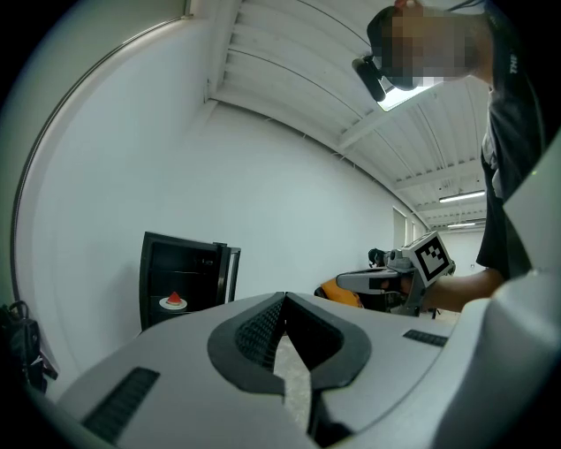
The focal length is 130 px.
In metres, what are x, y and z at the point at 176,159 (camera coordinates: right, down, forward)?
(-1.063, -0.659, 1.078)

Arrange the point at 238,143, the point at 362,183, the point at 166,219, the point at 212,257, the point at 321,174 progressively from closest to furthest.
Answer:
the point at 212,257
the point at 166,219
the point at 238,143
the point at 321,174
the point at 362,183

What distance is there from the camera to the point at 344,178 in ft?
6.706

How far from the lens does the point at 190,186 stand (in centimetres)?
114.0

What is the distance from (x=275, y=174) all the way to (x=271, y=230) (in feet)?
2.195

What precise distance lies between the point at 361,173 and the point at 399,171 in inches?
38.04

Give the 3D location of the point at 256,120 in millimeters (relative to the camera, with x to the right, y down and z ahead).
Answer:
(-327, -1395, 1508)

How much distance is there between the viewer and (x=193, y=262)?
70.1 cm

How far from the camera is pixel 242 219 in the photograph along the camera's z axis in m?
1.337

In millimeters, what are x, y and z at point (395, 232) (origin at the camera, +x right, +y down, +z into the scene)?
(2917, 216, 2743)

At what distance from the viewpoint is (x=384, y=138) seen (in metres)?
1.567

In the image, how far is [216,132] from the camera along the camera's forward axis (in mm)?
1282

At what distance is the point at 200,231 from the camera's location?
1160mm

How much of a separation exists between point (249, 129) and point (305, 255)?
5.712 ft

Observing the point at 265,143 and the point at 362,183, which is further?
the point at 362,183

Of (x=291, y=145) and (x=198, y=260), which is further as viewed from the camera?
(x=291, y=145)

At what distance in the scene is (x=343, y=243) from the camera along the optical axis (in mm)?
1875

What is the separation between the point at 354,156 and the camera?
2039 millimetres

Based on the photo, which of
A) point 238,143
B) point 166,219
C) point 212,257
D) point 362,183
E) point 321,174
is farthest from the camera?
point 362,183

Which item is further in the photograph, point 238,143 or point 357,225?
point 357,225

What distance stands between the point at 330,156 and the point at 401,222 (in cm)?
302.5

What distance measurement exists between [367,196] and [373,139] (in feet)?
3.493

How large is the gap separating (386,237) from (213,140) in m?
3.562
